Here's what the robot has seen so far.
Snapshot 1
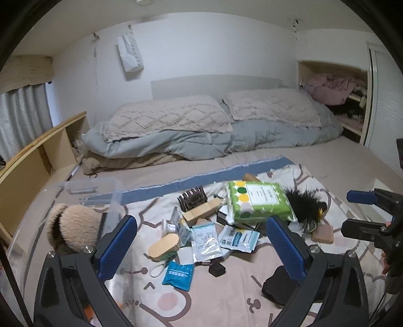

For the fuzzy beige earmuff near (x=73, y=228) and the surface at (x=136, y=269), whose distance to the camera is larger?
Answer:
The surface at (x=136, y=269).
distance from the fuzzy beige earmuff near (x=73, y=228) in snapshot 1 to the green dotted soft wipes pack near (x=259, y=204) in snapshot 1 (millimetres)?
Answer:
~400 mm.
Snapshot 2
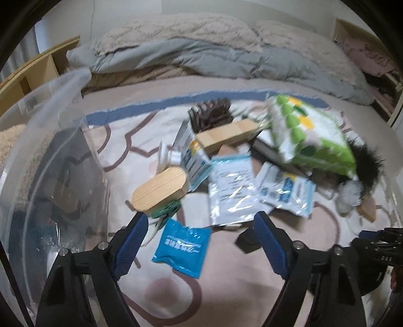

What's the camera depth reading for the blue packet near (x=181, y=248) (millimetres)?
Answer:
~174 mm.
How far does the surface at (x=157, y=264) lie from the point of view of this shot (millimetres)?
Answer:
~171 mm.
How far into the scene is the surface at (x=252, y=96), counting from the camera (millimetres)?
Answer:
~376 mm.
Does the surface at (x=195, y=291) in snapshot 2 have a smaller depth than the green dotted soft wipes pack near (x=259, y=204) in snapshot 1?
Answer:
Yes.
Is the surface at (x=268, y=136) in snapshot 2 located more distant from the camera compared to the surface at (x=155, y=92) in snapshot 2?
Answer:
No.
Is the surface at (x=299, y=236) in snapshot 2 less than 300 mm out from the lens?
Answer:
Yes.
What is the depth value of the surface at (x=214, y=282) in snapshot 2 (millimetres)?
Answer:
~156 mm.
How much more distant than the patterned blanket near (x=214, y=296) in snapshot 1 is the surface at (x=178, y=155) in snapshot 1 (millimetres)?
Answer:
~506 mm.
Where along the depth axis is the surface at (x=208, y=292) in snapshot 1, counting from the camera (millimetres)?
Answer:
~251 mm.
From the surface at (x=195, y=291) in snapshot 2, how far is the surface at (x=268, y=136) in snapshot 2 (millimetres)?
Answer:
~248 mm.
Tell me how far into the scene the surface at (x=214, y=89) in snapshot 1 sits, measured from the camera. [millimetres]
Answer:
~1062 mm.
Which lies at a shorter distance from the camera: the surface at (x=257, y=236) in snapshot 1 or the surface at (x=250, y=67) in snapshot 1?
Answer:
The surface at (x=257, y=236) in snapshot 1.
